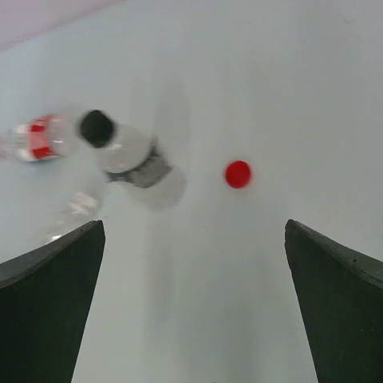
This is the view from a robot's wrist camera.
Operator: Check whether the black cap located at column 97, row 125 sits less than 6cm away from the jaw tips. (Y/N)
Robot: N.
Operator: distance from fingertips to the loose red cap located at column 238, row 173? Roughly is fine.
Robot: It's 22cm.
